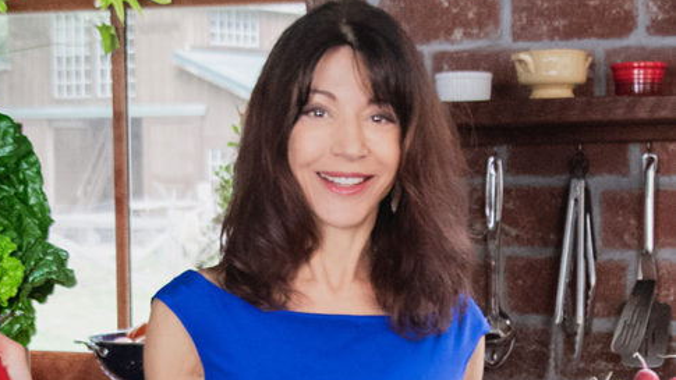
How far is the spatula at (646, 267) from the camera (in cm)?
185.3
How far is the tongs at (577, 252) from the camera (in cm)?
185.4
